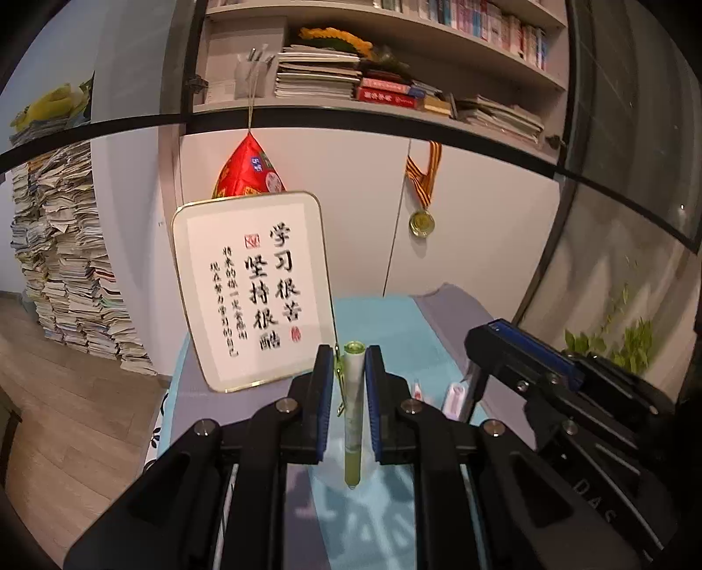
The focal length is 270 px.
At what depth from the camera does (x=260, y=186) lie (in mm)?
446

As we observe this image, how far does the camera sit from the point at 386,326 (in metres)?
0.464

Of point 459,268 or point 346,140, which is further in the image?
point 459,268

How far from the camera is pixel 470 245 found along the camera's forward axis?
27.13 inches

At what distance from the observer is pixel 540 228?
2.239 ft

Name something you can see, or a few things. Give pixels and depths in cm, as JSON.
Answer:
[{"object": "white framed calligraphy plaque", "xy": [250, 290], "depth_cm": 31.4}, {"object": "pale green pen", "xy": [353, 408], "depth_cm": 11.6}, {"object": "medal", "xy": [421, 224], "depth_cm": 62.1}, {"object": "red pouch", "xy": [248, 171], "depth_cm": 43.7}, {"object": "teal desk mat", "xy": [395, 333], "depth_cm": 45.0}]

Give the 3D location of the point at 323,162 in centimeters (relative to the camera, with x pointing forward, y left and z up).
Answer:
(53.1, 6.1, 26.4)

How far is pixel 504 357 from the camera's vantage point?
0.097 meters

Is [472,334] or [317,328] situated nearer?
[472,334]

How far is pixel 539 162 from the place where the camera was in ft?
1.936

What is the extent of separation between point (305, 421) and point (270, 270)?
0.884ft

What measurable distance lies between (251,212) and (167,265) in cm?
40.6

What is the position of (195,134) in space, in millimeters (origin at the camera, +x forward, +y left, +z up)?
(446, 342, 331)

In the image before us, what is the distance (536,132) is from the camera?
61.7cm

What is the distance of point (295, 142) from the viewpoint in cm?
49.6

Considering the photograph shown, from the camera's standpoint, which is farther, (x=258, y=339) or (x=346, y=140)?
(x=346, y=140)

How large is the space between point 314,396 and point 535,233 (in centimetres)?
87.1

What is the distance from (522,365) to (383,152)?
549mm
